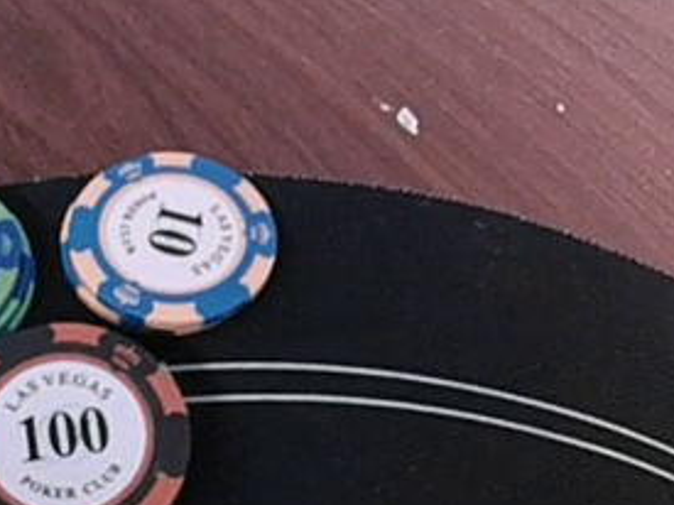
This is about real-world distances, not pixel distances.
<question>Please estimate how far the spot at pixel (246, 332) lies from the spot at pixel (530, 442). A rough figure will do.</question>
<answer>59 millimetres.</answer>
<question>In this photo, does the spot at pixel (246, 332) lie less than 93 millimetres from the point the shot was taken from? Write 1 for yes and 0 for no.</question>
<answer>0</answer>
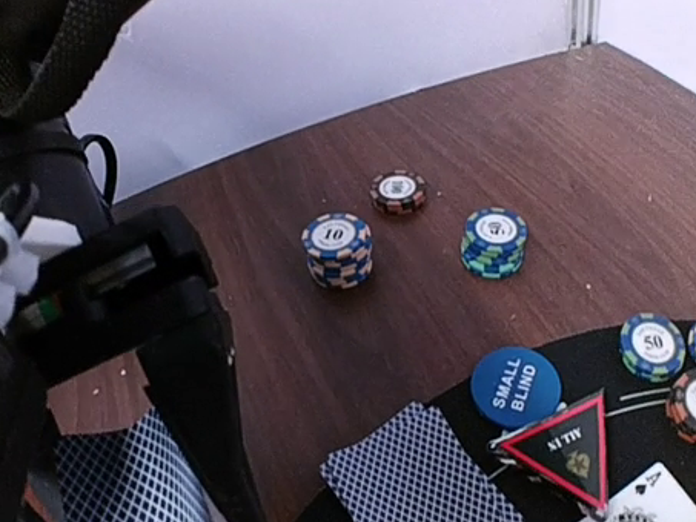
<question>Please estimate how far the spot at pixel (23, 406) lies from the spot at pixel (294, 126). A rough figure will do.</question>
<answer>491 millimetres.</answer>
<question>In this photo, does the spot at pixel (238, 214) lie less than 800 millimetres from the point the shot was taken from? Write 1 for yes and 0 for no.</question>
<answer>1</answer>
